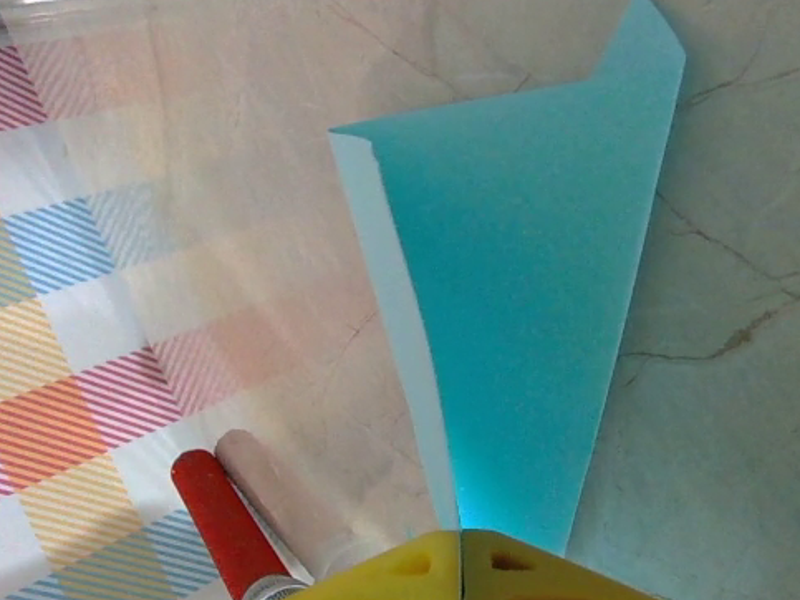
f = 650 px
Operator: whats the distance gripper tips -> the paper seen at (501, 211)
Give it in meters.
Robot: 0.051 m
